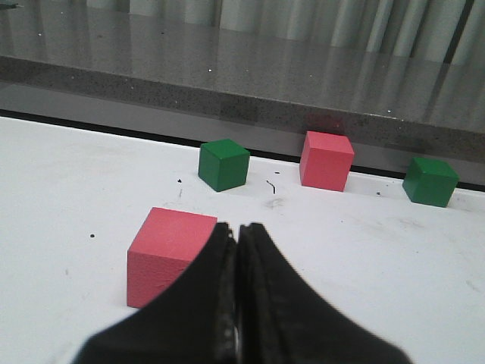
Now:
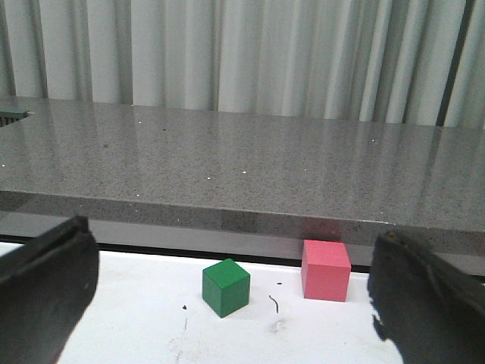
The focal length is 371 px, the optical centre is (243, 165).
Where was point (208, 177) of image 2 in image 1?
[209, 69]
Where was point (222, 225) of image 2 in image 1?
[222, 111]
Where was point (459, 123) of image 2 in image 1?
[466, 62]
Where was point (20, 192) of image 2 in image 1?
[7, 56]
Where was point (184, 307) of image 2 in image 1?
[179, 181]
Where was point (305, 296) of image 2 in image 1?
[302, 184]
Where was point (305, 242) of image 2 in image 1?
[308, 133]
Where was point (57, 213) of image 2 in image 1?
[46, 84]
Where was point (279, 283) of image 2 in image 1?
[277, 173]
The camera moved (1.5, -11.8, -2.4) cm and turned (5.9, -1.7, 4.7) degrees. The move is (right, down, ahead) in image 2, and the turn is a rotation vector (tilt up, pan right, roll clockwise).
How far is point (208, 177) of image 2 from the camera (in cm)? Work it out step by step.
In image 1: (209, 69)
Lens distortion: small
Without the rotation = (209, 69) rotated by (-5.9, 1.7, -4.7) degrees = (215, 112)
Disparity in y = 112 - 177 = -65 px
Pixels from centre = 112 - 165 = -53 px
Depth = (focal length * move down - pixels from centre * move ahead) / disparity = (371 * (-11.8) - (-53) * (-2.4)) / (-65) = (-4377.8 - 127.2) / (-65) = -4505 / (-65) = 69.3 cm
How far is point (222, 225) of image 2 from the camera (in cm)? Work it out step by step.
In image 1: (222, 111)
Lens distortion: small
Without the rotation = (222, 111) rotated by (-5.9, 1.7, -4.7) degrees = (230, 151)
Disparity in y = 151 - 225 = -74 px
Pixels from centre = 151 - 165 = -14 px
Depth = (focal length * move down - pixels from centre * move ahead) / disparity = (371 * (-11.8) - (-14) * (-2.4)) / (-74) = (-4377.8 - 33.6) / (-74) = -4411.4 / (-74) = 59.6 cm
